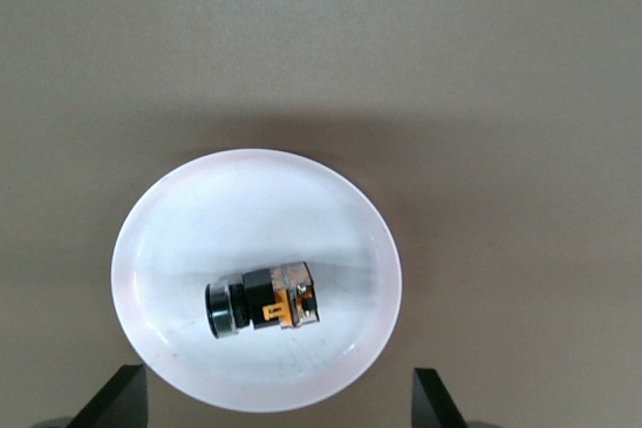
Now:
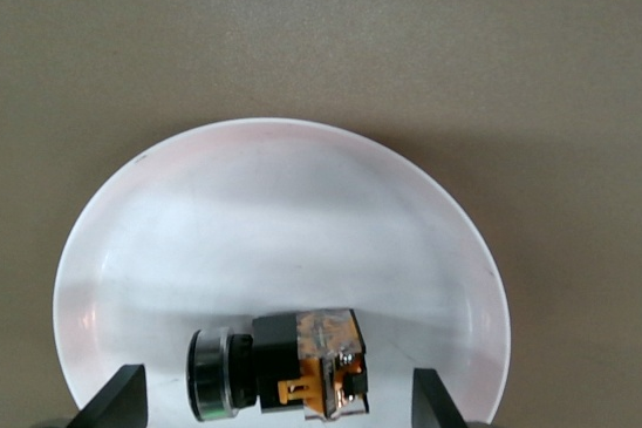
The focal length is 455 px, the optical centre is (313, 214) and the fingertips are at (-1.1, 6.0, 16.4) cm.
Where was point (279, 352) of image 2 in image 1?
[261, 289]
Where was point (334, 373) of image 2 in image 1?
[296, 299]
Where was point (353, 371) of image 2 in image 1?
[307, 296]
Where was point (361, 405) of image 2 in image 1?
[314, 317]
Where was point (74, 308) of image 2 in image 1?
[123, 283]
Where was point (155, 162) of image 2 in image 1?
[170, 181]
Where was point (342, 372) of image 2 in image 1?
[301, 298]
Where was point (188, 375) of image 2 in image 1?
[207, 310]
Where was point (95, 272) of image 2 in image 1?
[134, 256]
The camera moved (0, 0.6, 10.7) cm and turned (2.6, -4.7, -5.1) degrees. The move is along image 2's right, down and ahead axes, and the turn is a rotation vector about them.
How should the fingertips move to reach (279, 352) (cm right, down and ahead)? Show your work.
In image 1: (261, 289)
Lens distortion: small
Without the rotation = (261, 289) rotated by (-2.6, 4.7, 5.1) degrees = (291, 307)
Disparity in y = 307 - 352 = -45 px
Pixels from centre = 307 - 214 = 93 px
Depth = (focal length * move down - pixels from centre * move ahead) / disparity = (455 * 0.6 - 93 * 10.7) / (-45) = (273 - 995.1) / (-45) = -722.1 / (-45) = 16.0 cm
Right of the camera = (x - centre x) * depth / focal length = (279 - 313) * 16.0 / 455 = -1.2 cm
Down from the camera = (y - centre y) * depth / focal length = (352 - 214) * 16.0 / 455 = 4.9 cm
From the fingertips = (right, down, depth) - fingertips = (-1.2, 4.9, 16.0) - (-1.1, 6.0, 16.4) = (-0.1, -1.1, -0.4) cm
Between the fingers? maybe
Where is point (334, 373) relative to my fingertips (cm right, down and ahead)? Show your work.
In image 1: (296, 299)
Lens distortion: small
Without the rotation = (296, 299) rotated by (-2.6, 4.7, 5.1) degrees = (325, 320)
Disparity in y = 320 - 373 = -53 px
Pixels from centre = 320 - 214 = 106 px
Depth = (focal length * move down - pixels from centre * move ahead) / disparity = (455 * 0.6 - 106 * 10.7) / (-53) = (273 - 1134.2) / (-53) = -861.2 / (-53) = 16.2 cm
Right of the camera = (x - centre x) * depth / focal length = (334 - 313) * 16.2 / 455 = 0.7 cm
Down from the camera = (y - centre y) * depth / focal length = (373 - 214) * 16.2 / 455 = 5.7 cm
From the fingertips = (right, down, depth) - fingertips = (0.7, 5.7, 16.2) - (-1.1, 6.0, 16.4) = (1.8, -0.3, -0.2) cm
Between the fingers? yes
